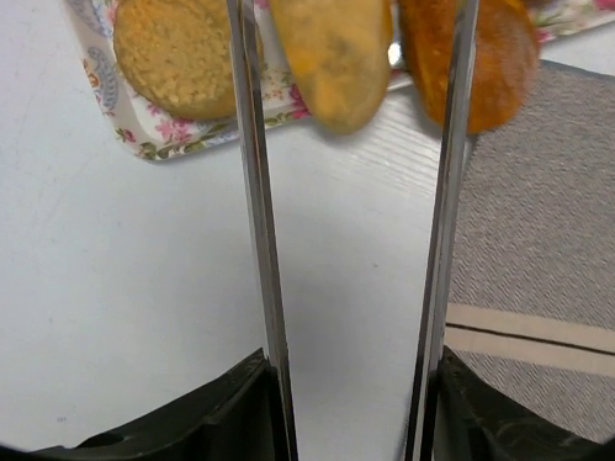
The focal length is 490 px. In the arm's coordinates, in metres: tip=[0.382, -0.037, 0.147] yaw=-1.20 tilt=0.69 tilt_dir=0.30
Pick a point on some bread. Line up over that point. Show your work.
Bread: at (508, 44)
Going straight down, the gripper lands at: (355, 283)
Error right in the picture ≈ 0.069 m
Error up in the picture ≈ 0.115 m
Picture right, in the arm's axes = (cos(yaw), sin(yaw)) = (cos(-1.20), sin(-1.20)) = (0.362, -0.932)
Picture up, in the arm's axes = (-sin(yaw), cos(yaw)) = (0.932, 0.362)
Move = error right · picture right + error up · picture up = 0.069 · (0.362, -0.932) + 0.115 · (0.932, 0.362) = (0.132, -0.023) m
Target = tip + move = (0.382, -0.037) + (0.132, -0.023) = (0.514, -0.060) m
Distance to move = √(0.132² + (-0.023)²) = 0.134 m
Lined up before moving (within 0.02 m)? 0.134 ≥ 0.02, so no
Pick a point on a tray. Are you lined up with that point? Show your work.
Tray: at (154, 134)
Going straight down, the gripper lands at: (355, 283)
Error right in the picture ≈ -0.106 m
Error up in the picture ≈ 0.082 m
Picture right, in the arm's axes = (cos(yaw), sin(yaw)) = (cos(-1.20), sin(-1.20)) = (0.362, -0.932)
Picture up, in the arm's axes = (-sin(yaw), cos(yaw)) = (0.932, 0.362)
Move = error right · picture right + error up · picture up = -0.106 · (0.362, -0.932) + 0.082 · (0.932, 0.362) = (0.038, 0.128) m
Target = tip + move = (0.382, -0.037) + (0.038, 0.128) = (0.420, 0.091) m
Distance to move = √(0.038² + 0.128²) = 0.134 m
Lined up (within 0.02 m)? 0.134 ≥ 0.02, so no
